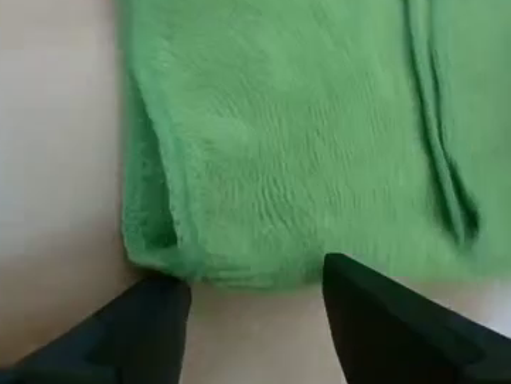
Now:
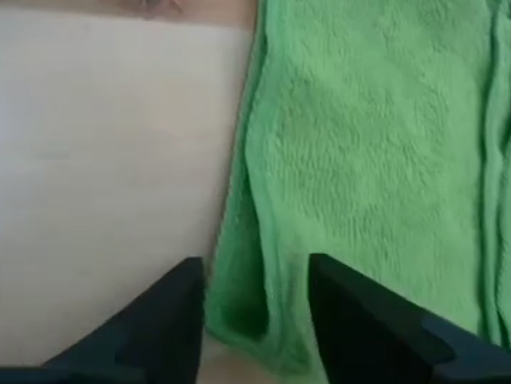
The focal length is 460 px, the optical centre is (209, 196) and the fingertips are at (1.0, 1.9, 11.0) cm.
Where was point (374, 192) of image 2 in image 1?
[291, 70]
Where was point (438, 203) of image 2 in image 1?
[365, 62]
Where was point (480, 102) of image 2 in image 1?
out of view
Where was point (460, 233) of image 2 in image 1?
[395, 88]
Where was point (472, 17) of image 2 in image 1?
out of view
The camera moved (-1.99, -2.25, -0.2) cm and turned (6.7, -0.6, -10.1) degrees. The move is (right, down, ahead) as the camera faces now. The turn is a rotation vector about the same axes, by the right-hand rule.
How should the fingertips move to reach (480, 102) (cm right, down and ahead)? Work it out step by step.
In image 1: out of view, so can't triangulate
Estimated depth ≈ 19.5 cm
Right of the camera = (x − centre x) × depth ÷ focal length = (480 − 209) × 19.5 ÷ 460 = 11.5 cm
Down from the camera = (y − centre y) × depth ÷ focal length = (102 − 196) × 19.5 ÷ 460 = -4.0 cm
From the fingertips = (right, down, depth) − fingertips = (11.5, -4.0, 19.5) − (1.0, 1.9, 11.0) = (10.5, -5.9, 8.5) cm
Between the fingers? no
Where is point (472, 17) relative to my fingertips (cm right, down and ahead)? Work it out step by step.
In image 1: out of view, so can't triangulate
Estimated depth ≈ 19.5 cm
Right of the camera ≈ 11.3 cm
Down from the camera ≈ -7.7 cm
From the fingertips = (right, down, depth) − fingertips = (11.3, -7.7, 19.5) − (1.0, 1.9, 11.0) = (10.3, -9.6, 8.5) cm
Between the fingers? no
